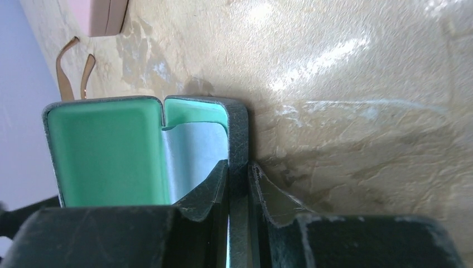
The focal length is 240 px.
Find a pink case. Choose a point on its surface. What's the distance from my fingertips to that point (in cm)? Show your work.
Where the fingertips would meet: at (237, 180), depth ≈ 14.8 cm
Pink case: at (99, 14), depth ≈ 19.5 cm
Forward = object depth - fingertip depth = 19.5 - 14.8 = 4.7 cm
Right of the fingertips ≈ -11.3 cm
Down from the fingertips ≈ -12.6 cm
Total distance = √(forward² + right² + down²) = √(4.7² + (-11.3)² + (-12.6)²) = 17.6 cm
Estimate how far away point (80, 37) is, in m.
0.333
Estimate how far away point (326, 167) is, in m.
0.114
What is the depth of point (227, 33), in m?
0.131
